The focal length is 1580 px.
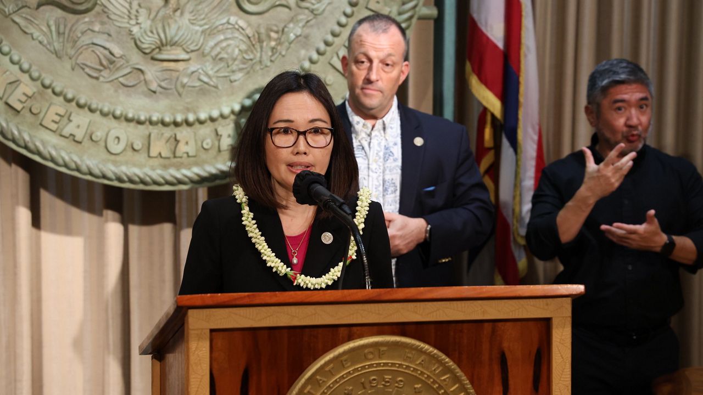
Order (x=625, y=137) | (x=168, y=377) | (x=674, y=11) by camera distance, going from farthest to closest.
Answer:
(x=674, y=11) → (x=625, y=137) → (x=168, y=377)

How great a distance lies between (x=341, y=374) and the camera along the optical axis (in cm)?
300

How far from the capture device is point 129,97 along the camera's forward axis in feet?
21.6

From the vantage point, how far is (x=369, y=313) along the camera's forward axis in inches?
120

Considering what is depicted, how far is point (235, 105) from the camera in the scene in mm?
6711

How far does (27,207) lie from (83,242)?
1.09 feet

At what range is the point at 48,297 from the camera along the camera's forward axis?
6797 millimetres

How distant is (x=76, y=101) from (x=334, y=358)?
373 cm

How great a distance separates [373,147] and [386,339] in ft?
10.9

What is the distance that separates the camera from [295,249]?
4.34 m

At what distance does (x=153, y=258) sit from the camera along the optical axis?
22.9 feet

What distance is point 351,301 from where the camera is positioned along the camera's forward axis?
3031mm

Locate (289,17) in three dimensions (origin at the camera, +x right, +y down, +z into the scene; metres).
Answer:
(-0.27, -0.78, 6.85)

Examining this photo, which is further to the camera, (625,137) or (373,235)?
(625,137)

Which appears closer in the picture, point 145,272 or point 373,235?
point 373,235

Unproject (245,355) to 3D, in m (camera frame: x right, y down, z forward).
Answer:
(-0.20, 0.30, 3.01)

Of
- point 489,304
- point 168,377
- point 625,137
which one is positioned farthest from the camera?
point 625,137

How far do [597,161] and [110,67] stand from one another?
205 centimetres

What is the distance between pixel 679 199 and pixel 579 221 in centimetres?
58

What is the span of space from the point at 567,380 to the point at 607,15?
4724mm

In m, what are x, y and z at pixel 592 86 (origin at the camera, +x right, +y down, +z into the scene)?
(1.01, -0.46, 6.60)

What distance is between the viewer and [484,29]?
7113mm
